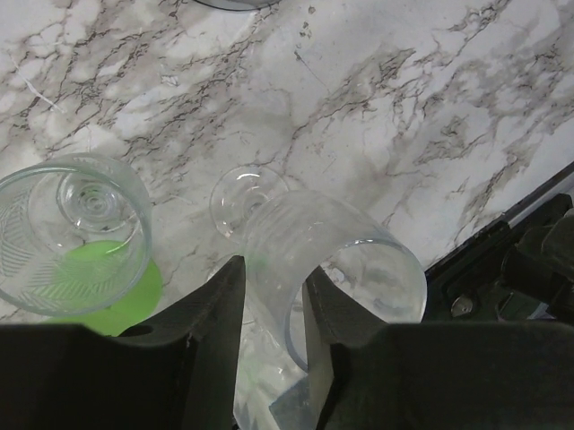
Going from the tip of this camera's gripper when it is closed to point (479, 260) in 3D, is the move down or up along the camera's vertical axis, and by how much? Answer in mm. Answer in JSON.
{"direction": "down", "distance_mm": 27}

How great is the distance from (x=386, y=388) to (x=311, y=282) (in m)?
0.08

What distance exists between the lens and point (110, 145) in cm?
24.5

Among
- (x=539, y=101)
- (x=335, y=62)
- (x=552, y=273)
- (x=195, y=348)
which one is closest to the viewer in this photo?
(x=195, y=348)

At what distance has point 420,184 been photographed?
0.35m

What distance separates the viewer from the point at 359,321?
80 millimetres

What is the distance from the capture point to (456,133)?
0.35 meters

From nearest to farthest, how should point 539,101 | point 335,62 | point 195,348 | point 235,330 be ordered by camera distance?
1. point 195,348
2. point 235,330
3. point 335,62
4. point 539,101

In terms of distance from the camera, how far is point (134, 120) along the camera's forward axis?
0.25 m

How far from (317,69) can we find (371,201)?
0.13 metres

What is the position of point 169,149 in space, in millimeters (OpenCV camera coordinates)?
(-89, -52, 259)

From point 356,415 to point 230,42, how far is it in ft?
0.87

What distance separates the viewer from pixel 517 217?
40.5 cm

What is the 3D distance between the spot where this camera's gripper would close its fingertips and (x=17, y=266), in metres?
0.11

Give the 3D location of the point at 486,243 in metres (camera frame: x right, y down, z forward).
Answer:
(0.221, 0.027, 0.392)

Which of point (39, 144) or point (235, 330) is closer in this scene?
point (235, 330)

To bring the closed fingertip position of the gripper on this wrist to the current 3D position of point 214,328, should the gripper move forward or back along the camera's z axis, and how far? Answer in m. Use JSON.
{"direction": "back", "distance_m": 0.067}

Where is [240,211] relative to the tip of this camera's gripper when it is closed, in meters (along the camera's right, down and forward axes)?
(-0.034, -0.025, 0.140)

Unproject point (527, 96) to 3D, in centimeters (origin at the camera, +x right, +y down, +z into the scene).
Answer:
(25.1, -13.0, 36.6)

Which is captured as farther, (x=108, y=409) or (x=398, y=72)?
(x=398, y=72)

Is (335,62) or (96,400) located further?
(335,62)

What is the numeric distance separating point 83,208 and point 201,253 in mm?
91

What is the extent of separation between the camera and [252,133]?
277 millimetres

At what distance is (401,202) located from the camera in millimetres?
343

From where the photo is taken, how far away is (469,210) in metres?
0.38

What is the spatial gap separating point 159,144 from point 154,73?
0.161ft

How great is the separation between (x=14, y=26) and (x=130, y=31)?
0.07 metres
